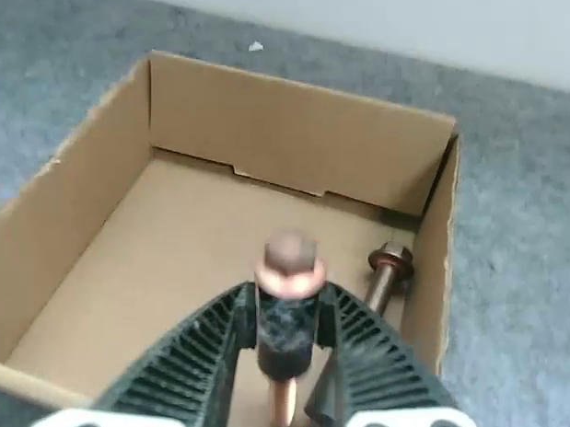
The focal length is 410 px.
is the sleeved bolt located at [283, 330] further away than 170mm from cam No.
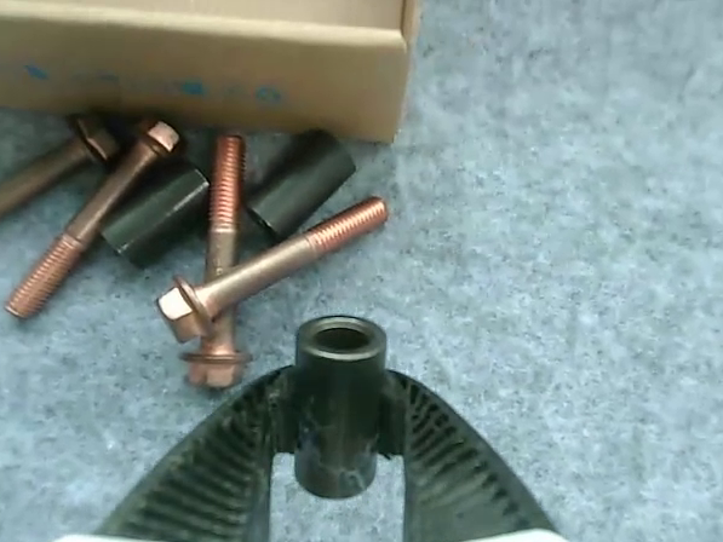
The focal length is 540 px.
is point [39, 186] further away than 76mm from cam Yes.
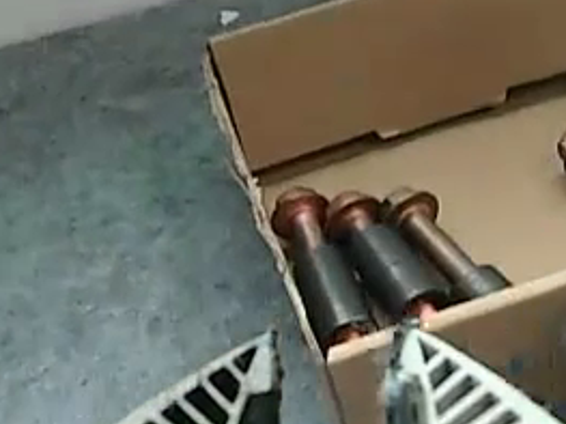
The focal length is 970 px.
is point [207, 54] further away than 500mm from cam No.
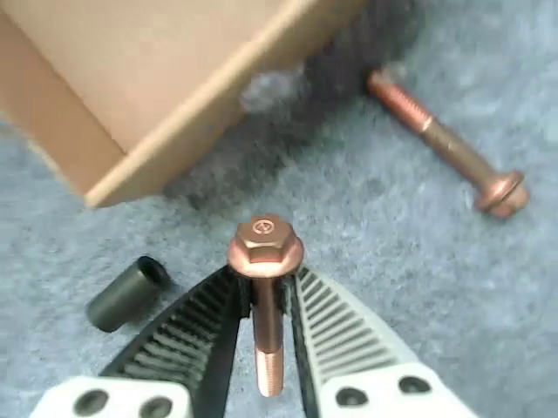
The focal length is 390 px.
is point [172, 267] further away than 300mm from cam No.
